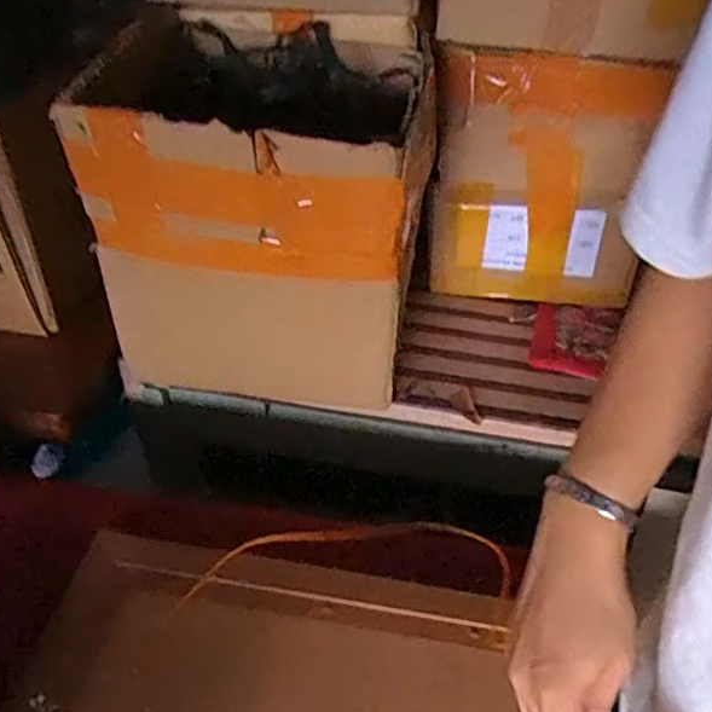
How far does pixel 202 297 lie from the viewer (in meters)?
0.687

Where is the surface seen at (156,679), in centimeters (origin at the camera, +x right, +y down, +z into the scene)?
(-14.9, 24.4, 53.3)

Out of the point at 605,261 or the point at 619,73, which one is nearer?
the point at 619,73

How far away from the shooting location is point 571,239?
2.703 ft

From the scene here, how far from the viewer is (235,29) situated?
0.788 metres

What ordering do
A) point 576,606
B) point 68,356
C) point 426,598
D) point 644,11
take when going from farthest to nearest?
point 68,356 > point 644,11 > point 426,598 > point 576,606

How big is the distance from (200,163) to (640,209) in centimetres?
35.0

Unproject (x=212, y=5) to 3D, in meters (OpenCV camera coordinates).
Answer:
(-0.152, -0.371, 0.755)

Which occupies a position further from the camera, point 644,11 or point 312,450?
point 312,450

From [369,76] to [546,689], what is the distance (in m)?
0.597

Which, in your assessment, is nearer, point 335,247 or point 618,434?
point 618,434

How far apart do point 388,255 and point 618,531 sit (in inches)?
12.38

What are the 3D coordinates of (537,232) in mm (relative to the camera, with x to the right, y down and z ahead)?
(214, -145, 819)

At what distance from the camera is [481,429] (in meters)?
0.749

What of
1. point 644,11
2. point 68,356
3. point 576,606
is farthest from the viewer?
point 68,356

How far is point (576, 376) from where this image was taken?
790mm

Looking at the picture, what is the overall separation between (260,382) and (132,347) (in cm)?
13.6

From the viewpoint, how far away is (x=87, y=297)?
77.5 cm

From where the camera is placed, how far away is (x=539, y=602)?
39.8 centimetres

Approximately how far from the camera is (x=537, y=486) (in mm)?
825

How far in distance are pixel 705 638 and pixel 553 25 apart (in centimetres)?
56.8

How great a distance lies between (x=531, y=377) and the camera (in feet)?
2.587

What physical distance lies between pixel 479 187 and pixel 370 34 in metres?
0.201
